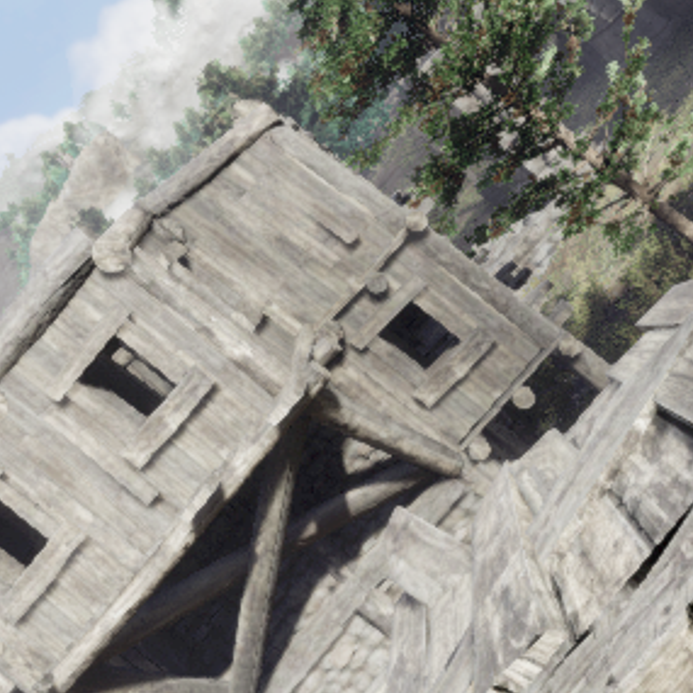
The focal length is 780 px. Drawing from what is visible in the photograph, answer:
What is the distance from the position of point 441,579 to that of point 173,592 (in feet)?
19.0

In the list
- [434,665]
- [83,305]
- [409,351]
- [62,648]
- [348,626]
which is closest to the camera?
[434,665]

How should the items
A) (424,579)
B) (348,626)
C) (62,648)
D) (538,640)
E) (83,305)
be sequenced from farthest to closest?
(348,626) > (62,648) > (83,305) > (424,579) > (538,640)

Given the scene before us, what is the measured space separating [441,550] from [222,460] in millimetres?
4135

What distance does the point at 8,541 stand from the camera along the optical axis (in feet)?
37.7

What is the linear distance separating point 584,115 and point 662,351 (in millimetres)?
27335

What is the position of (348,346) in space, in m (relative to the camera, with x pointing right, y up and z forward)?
(0.06, 0.07, 11.44)

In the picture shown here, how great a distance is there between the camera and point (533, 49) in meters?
13.2

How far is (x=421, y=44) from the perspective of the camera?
1353 centimetres

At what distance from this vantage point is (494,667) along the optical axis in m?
3.54

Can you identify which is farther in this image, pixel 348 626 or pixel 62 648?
pixel 348 626

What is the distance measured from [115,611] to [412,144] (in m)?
46.7

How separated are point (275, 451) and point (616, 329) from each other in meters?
9.29

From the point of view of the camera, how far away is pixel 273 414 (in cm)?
852

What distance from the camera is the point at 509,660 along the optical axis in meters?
3.47

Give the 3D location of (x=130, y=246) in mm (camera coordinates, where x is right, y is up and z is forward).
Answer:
(-2458, 1193, 9009)

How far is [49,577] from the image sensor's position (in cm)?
971

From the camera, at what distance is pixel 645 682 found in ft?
9.95

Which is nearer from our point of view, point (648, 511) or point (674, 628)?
point (674, 628)

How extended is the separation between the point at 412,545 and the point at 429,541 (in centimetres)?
22

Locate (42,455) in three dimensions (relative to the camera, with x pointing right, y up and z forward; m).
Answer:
(-3.48, -1.18, 9.50)

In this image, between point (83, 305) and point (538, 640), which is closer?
point (538, 640)

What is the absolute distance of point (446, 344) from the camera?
1644cm
